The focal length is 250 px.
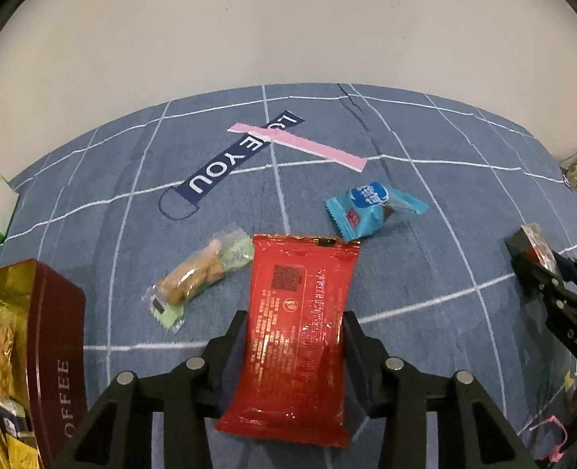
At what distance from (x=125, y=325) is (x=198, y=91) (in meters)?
0.290

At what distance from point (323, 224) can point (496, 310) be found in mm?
144

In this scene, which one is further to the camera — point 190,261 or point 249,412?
point 190,261

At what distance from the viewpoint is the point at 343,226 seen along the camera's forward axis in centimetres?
14.4

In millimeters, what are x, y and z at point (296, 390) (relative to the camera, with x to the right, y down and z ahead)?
(3, 67, 91)

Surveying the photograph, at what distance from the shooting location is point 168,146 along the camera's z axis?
8.27 inches

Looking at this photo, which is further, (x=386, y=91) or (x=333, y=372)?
(x=386, y=91)

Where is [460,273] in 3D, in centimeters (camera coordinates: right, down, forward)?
(12.0, 2.5, 13.8)

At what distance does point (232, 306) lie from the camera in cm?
12.9

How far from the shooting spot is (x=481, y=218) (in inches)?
6.47

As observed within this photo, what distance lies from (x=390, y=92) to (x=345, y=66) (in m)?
0.073

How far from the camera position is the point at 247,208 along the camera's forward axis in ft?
0.542

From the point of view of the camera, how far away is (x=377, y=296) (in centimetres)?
13.0

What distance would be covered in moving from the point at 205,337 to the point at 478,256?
196 millimetres

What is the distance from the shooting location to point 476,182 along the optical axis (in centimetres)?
18.9

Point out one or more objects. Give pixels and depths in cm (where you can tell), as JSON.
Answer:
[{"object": "dark red coffee tin", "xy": [56, 335]}, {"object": "pink strip", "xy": [299, 144], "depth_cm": 20.4}, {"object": "red snack packet", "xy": [303, 295], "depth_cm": 11.5}, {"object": "blue checked cloth", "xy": [418, 255], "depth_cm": 14.5}, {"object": "blue candy", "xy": [368, 211], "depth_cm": 13.3}]

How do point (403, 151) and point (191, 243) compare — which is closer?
point (191, 243)

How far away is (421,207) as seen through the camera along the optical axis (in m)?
0.139
